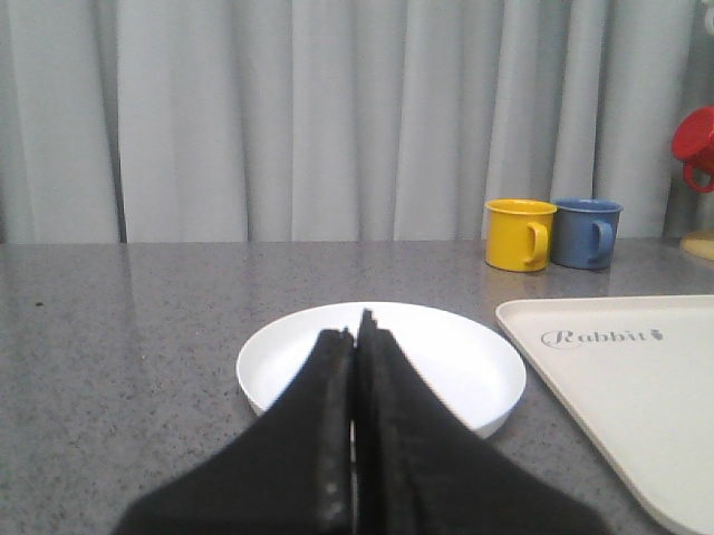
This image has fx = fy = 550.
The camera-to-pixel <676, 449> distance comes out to 293 mm.
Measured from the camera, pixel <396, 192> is 717 mm away.
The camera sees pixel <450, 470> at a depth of 68 mm.
